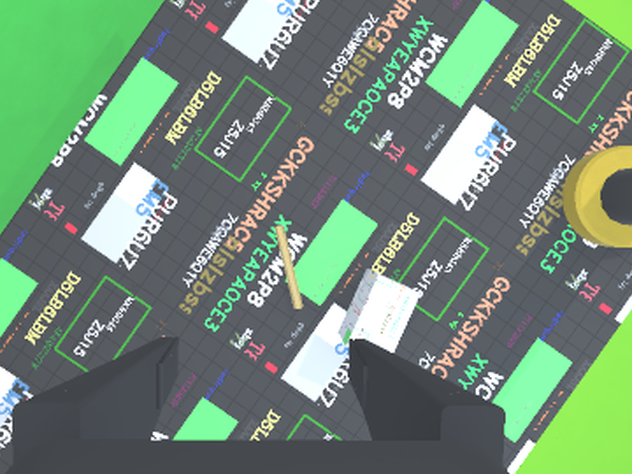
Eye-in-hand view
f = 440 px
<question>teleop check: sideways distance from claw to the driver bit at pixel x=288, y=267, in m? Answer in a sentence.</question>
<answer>With respect to the gripper tips, the lateral displacement of the driver bit at pixel x=288, y=267 is 0.021 m to the right.</answer>
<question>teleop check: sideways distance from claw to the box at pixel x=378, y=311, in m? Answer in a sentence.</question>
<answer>With respect to the gripper tips, the lateral displacement of the box at pixel x=378, y=311 is 0.091 m to the right.</answer>
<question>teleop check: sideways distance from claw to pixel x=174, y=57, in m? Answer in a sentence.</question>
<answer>With respect to the gripper tips, the lateral displacement of pixel x=174, y=57 is 0.081 m to the left.</answer>
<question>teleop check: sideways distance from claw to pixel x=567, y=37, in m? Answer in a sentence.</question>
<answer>With respect to the gripper tips, the lateral displacement of pixel x=567, y=37 is 0.275 m to the right.</answer>
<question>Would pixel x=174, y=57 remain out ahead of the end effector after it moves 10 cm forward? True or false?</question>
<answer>true</answer>
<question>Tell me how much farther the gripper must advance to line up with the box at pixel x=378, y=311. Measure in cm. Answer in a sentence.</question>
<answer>To be level with the box at pixel x=378, y=311, the gripper must still advance 18.2 cm.</answer>
